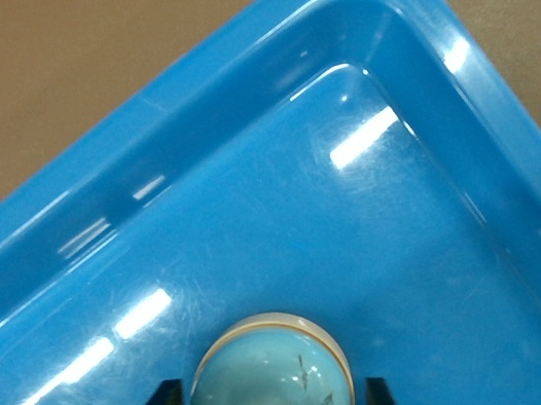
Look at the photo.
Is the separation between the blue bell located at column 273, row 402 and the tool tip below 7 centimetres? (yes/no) yes
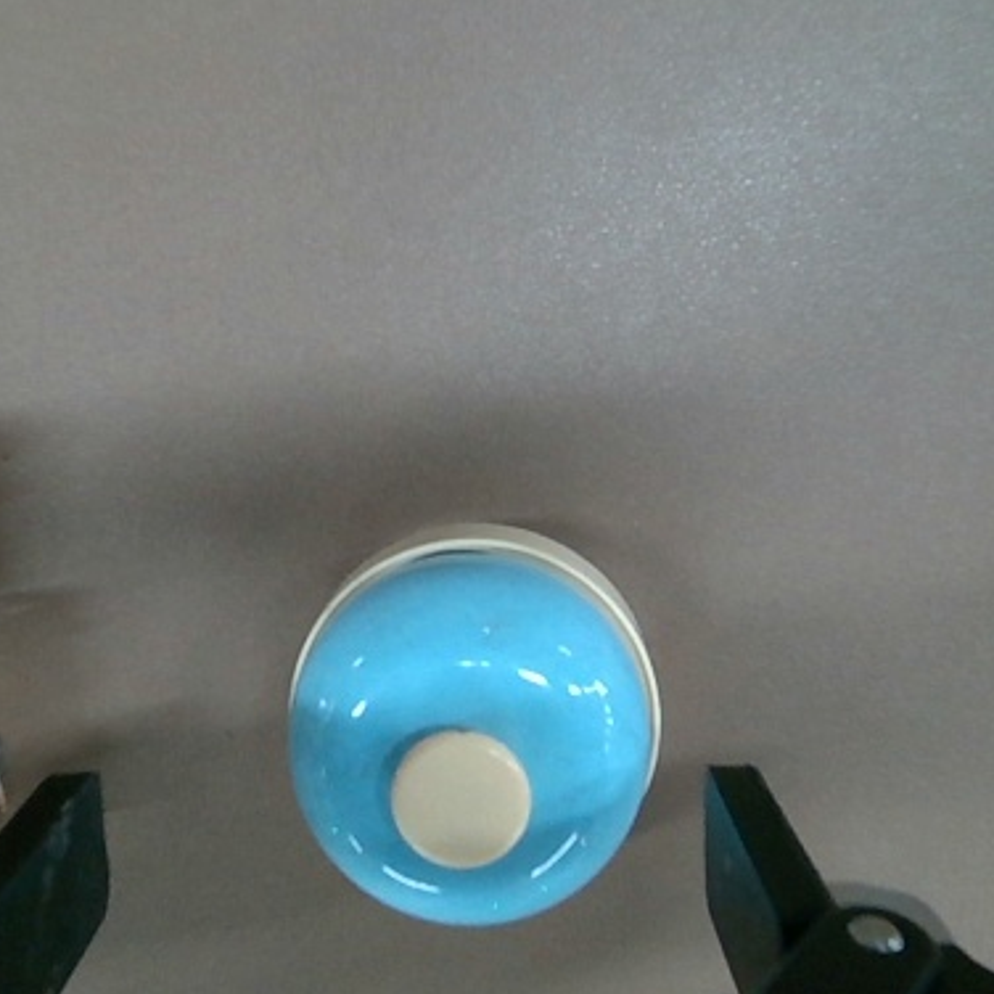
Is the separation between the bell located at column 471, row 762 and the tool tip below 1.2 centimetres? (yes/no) no
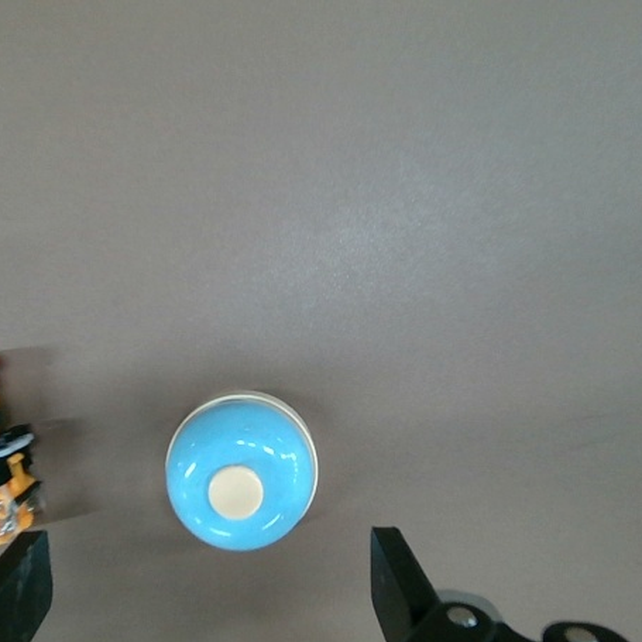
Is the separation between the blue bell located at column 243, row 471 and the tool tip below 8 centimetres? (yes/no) yes
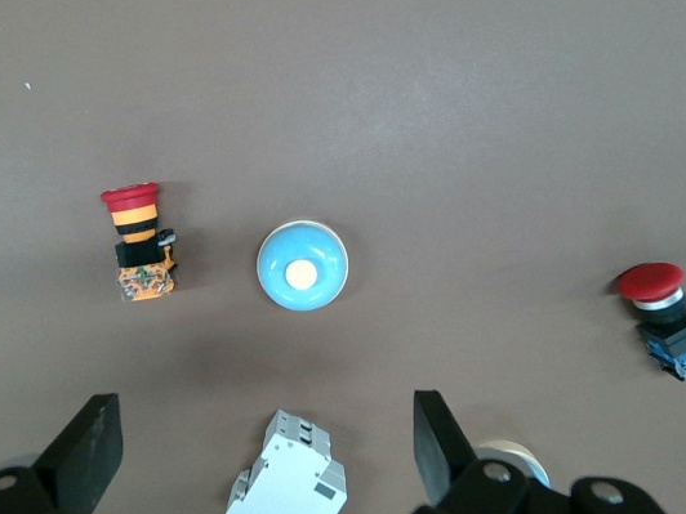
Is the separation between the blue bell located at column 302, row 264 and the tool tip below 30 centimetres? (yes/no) yes
